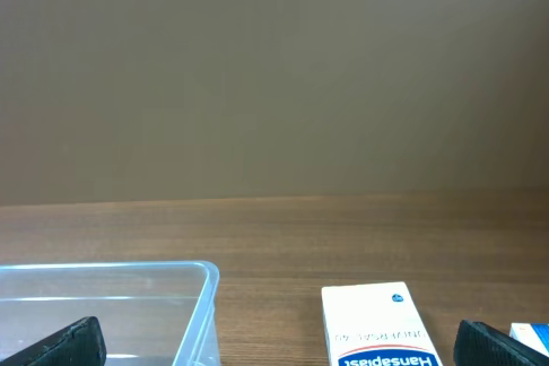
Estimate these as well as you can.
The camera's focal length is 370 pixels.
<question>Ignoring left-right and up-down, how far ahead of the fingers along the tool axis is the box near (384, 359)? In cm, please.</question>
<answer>About 12.8 centimeters.</answer>
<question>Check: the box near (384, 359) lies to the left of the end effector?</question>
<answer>No.</answer>
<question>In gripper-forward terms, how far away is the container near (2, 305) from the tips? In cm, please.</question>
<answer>17.8 centimeters ahead.</answer>
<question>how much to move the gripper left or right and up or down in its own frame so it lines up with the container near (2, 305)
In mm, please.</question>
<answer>Move the gripper 252 millimeters left and 144 millimeters down.</answer>
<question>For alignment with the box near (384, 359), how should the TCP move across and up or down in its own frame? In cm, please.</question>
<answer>In the tool frame, pointing the fingers straight at the box near (384, 359) calls for a shift of 7.0 centimeters right and 14.9 centimeters down.</answer>
